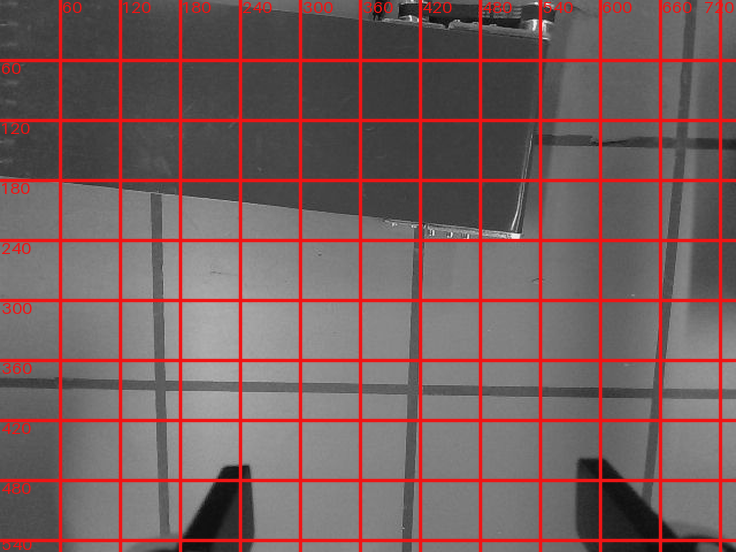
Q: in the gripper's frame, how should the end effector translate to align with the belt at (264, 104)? left 0.096 m; up 0.169 m
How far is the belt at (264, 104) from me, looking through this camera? 0.417 m
